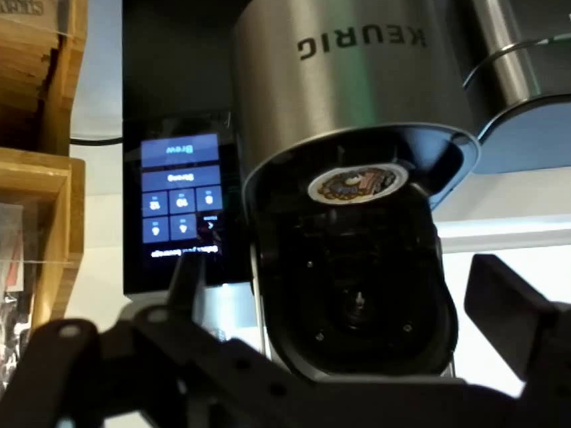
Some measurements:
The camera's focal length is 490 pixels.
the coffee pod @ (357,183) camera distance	26.4 centimeters
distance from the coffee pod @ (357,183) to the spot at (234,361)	18.5 centimeters
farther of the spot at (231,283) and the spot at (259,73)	the spot at (231,283)
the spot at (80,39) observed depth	27.7 centimeters
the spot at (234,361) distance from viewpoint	9.1 centimeters
